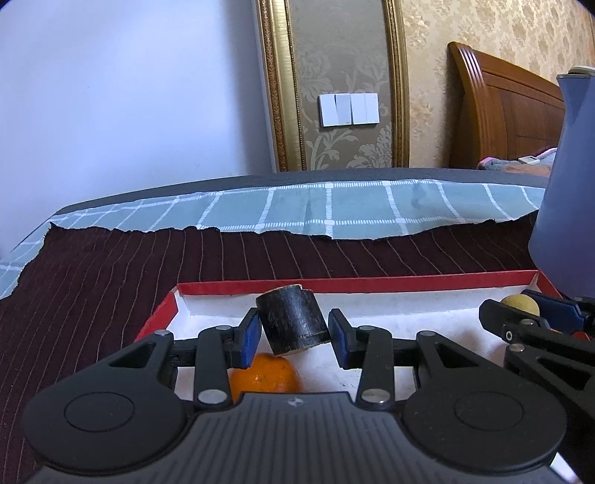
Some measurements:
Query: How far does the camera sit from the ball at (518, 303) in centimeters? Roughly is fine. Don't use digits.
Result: twelve centimetres
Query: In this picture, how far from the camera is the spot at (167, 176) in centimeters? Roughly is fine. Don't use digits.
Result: seventy-seven centimetres
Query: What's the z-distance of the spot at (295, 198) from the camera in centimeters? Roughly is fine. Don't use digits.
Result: forty-one centimetres
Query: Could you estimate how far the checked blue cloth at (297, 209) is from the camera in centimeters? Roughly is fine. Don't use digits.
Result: thirty-nine centimetres
